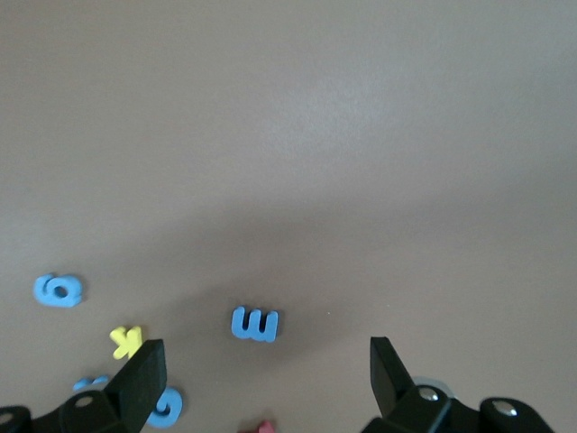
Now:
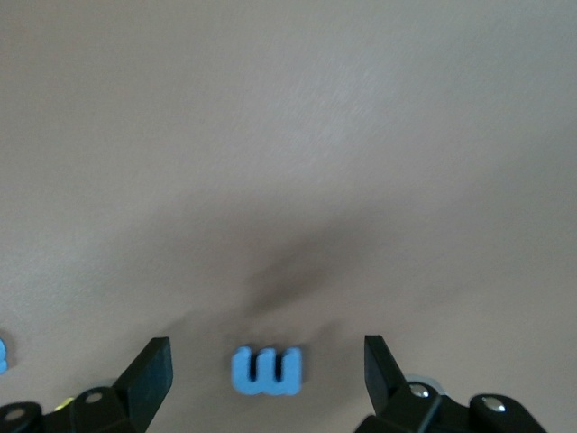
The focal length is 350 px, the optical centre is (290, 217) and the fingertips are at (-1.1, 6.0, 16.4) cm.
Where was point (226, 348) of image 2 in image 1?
[229, 306]
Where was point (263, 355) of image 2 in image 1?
[253, 313]
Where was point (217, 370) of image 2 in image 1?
[222, 319]
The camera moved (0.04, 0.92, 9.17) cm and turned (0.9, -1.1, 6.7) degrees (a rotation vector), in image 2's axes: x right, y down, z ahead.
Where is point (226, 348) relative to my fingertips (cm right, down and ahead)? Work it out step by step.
Match in image 1: (229, 306)
Lens distortion: small
With the camera's turn undone = (229, 306) rotated by (-0.9, 1.1, -6.7) degrees = (247, 318)
Shift in y = 318 - 348 = -30 px
Pixels from centre = 318 - 217 = 101 px
Depth = (focal length * move down - pixels from centre * move ahead) / shift = (350 * 0.92 - 101 * 9.17) / (-30) = (322 - 926.17) / (-30) = -604.17 / (-30) = 20.1 cm
Right of the camera = (x - centre x) * depth / focal length = (226 - 290) * 20.1 / 350 = -3.7 cm
Down from the camera = (y - centre y) * depth / focal length = (348 - 217) * 20.1 / 350 = 7.5 cm
Offset = (right, down, depth) - fingertips = (-3.7, 7.5, 20.1) - (-1.1, 6.0, 16.4) = (-2.6, 1.5, 3.7) cm
Would the fingertips close on that exact spot? no
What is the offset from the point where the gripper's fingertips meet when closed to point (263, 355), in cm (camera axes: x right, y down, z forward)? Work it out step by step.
Match in image 1: (253, 313)
Lens distortion: small
With the camera's turn undone = (253, 313) rotated by (-0.9, 1.1, -6.7) degrees = (271, 322)
Shift in y = 322 - 355 = -33 px
Pixels from centre = 322 - 217 = 105 px
Depth = (focal length * move down - pixels from centre * move ahead) / shift = (350 * 0.92 - 105 * 9.17) / (-33) = (322 - 962.85) / (-33) = -640.85 / (-33) = 19.4 cm
Right of the camera = (x - centre x) * depth / focal length = (263 - 290) * 19.4 / 350 = -1.5 cm
Down from the camera = (y - centre y) * depth / focal length = (355 - 217) * 19.4 / 350 = 7.6 cm
Offset = (right, down, depth) - fingertips = (-1.5, 7.6, 19.4) - (-1.1, 6.0, 16.4) = (-0.4, 1.6, 3.0) cm
Would the fingertips close on that exact spot? no
